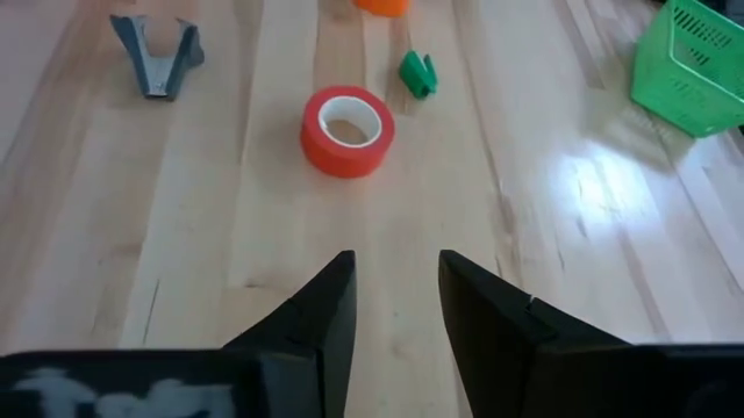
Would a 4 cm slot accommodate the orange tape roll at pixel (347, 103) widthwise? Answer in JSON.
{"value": false}

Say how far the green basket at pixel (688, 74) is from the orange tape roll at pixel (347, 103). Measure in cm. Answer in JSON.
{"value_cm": 33.1}

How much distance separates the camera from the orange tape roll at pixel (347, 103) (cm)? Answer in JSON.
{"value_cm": 26.2}

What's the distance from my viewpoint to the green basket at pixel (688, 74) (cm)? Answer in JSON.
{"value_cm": 35.0}

